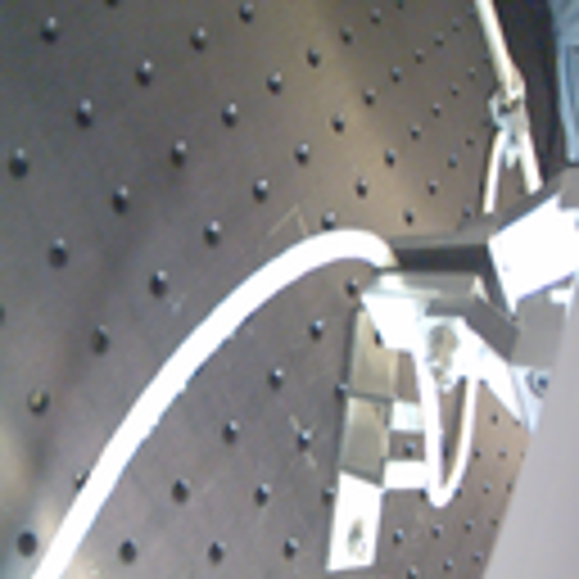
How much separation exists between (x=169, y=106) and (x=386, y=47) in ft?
0.386

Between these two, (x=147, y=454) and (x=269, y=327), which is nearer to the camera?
(x=147, y=454)

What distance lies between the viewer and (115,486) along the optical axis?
13.8 cm

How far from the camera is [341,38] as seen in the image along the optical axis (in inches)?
7.97

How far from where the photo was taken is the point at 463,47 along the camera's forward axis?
26.1 cm

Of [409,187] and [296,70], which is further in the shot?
[409,187]

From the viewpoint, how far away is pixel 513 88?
1.045 ft

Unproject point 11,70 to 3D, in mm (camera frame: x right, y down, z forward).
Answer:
(-81, -49, 121)

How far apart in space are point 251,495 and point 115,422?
5.5 cm

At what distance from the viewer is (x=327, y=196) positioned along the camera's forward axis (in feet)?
0.629

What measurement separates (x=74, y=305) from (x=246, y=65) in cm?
9.0

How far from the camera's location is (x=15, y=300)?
122 mm

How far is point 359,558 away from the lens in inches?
7.74

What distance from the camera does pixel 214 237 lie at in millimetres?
162

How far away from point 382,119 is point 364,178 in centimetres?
2.7

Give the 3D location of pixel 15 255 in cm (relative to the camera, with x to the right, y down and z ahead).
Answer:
(-7.8, -0.7, 12.2)

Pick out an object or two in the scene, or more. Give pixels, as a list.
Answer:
- cable [205, 350]

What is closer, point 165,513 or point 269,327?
point 165,513
